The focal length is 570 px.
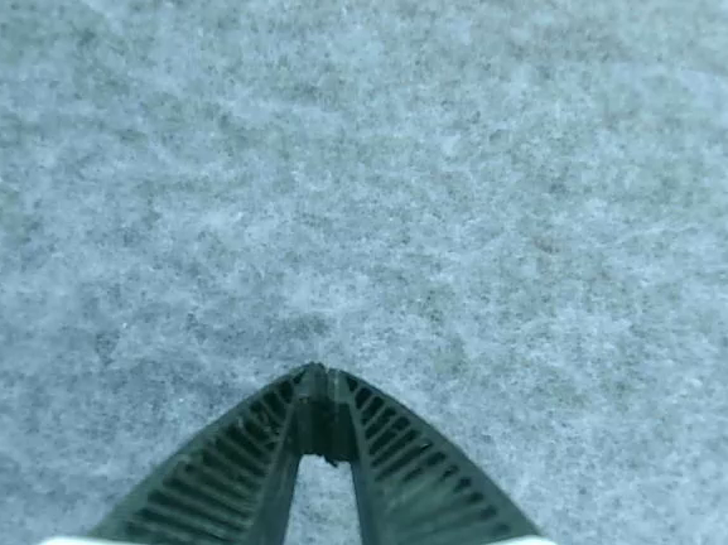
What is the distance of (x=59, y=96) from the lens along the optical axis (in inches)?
6.02

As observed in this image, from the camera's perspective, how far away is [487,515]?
0.275 feet

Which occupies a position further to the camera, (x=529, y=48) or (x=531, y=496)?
(x=529, y=48)

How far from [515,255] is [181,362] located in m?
0.088

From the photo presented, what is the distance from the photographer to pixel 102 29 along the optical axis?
0.158 metres

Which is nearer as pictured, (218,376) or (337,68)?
(218,376)

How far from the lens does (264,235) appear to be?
14.6 cm

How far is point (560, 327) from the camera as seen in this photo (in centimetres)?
14.5

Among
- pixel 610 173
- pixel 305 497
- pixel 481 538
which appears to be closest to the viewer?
pixel 481 538

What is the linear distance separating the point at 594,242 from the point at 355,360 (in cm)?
7.0

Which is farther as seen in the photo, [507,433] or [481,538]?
[507,433]

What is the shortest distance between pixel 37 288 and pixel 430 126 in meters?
0.109

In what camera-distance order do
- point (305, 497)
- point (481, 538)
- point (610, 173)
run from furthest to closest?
point (610, 173) → point (305, 497) → point (481, 538)

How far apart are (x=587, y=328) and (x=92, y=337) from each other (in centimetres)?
12.2

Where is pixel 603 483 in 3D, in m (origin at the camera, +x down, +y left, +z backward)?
(0.050, -0.057, -0.136)

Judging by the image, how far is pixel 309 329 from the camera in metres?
0.141

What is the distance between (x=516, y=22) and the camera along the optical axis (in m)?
0.165

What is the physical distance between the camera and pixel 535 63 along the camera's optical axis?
162 mm

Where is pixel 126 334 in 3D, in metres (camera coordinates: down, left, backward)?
(0.015, 0.057, -0.138)

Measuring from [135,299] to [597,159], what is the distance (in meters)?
0.126

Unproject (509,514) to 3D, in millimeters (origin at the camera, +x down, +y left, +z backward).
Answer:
(35, -21, -84)

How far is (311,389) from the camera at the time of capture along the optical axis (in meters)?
0.114
